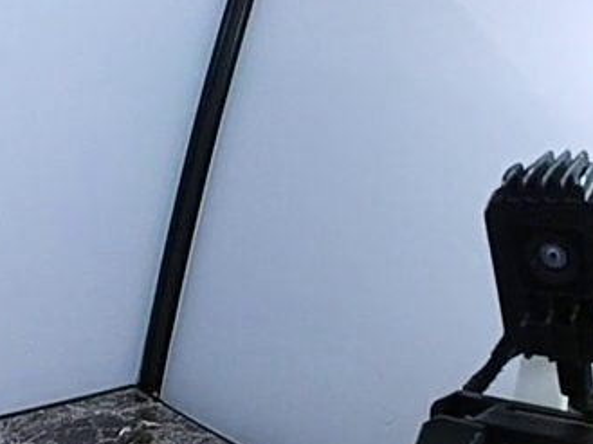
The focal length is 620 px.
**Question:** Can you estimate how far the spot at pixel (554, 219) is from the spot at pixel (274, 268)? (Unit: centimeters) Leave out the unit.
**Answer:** 78.0

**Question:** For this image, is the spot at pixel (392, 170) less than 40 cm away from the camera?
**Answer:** no

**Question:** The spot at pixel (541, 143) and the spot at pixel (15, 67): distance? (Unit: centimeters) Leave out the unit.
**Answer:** 64.0

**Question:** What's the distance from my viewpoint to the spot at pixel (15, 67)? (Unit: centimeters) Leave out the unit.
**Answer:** 66.4

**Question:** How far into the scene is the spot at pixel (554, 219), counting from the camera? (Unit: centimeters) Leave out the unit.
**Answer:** 14.8

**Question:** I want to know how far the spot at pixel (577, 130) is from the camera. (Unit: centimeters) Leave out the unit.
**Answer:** 69.0

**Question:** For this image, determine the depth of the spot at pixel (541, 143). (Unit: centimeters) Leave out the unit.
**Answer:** 71.3

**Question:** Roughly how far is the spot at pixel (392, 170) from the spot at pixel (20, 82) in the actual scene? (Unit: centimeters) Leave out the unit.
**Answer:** 49.1

